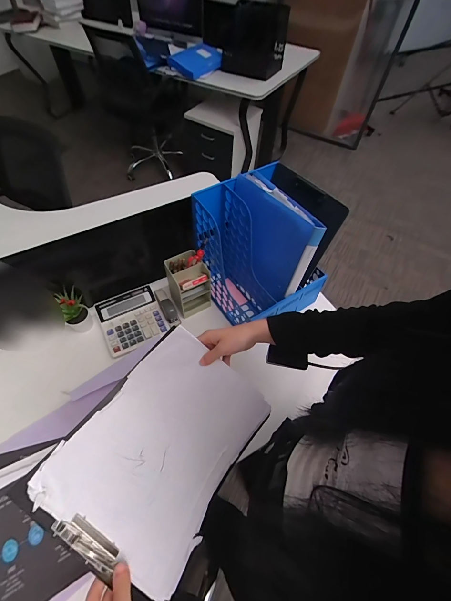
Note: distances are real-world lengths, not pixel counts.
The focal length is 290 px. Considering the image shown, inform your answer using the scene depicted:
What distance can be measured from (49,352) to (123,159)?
1.937 meters

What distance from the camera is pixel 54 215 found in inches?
38.54

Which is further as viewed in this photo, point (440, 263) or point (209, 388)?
point (440, 263)

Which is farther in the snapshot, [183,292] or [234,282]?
[234,282]

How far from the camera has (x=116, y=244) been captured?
897 millimetres

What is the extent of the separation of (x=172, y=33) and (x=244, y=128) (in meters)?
0.691

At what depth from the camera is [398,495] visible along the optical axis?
7.85 inches

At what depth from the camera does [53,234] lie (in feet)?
3.163

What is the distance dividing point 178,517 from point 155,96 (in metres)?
2.028

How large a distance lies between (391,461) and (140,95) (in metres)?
2.125

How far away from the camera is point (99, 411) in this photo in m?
0.424

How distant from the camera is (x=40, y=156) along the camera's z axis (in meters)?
1.031

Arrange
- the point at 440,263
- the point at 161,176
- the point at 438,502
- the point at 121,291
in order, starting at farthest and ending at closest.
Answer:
the point at 161,176
the point at 440,263
the point at 121,291
the point at 438,502

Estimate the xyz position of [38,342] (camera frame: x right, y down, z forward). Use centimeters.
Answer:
(-44.6, 9.9, 67.9)

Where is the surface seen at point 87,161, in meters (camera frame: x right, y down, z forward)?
(-1.004, -1.015, 2.076)

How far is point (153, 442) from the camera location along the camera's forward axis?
438 mm

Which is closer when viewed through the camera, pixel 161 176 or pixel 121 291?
pixel 121 291

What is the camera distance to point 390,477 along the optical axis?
211mm

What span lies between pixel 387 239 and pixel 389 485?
85.78 inches

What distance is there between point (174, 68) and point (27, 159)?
1060 millimetres

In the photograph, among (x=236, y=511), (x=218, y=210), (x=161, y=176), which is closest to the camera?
(x=218, y=210)

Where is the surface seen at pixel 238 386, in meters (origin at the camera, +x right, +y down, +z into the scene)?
(0.022, 0.147, 0.489)

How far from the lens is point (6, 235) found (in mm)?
946
